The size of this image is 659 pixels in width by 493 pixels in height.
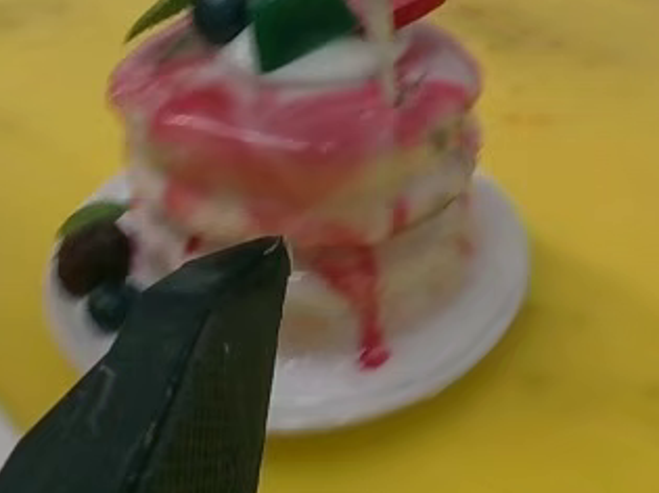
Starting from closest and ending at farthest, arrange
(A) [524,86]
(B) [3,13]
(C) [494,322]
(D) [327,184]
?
(D) [327,184] < (C) [494,322] < (A) [524,86] < (B) [3,13]

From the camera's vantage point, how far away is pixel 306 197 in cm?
16.7

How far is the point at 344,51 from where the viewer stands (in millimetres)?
166

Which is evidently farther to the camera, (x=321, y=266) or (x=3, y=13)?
(x=3, y=13)

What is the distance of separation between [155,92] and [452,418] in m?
0.098

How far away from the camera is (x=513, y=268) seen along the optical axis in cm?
20.4

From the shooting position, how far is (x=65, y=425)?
69mm

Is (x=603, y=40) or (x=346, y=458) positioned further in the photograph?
(x=603, y=40)

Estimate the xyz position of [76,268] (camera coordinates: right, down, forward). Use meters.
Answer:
(-0.060, 0.005, 0.207)

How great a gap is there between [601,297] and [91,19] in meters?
0.262

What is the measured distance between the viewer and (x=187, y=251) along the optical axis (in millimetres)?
184

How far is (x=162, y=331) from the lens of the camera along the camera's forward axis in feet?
0.254

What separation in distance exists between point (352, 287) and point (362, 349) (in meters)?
0.016

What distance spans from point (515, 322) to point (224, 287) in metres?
0.141

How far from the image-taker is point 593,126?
28.9 cm

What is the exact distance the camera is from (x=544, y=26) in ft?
1.173

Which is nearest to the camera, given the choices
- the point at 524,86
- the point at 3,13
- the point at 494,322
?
the point at 494,322

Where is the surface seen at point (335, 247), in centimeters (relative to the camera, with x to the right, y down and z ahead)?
(0.1, 0.0, 17.3)

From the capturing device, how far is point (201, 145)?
0.170m

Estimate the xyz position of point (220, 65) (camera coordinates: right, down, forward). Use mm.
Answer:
(-23, -38, 172)

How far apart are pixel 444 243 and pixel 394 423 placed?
42mm

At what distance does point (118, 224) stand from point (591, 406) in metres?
0.124
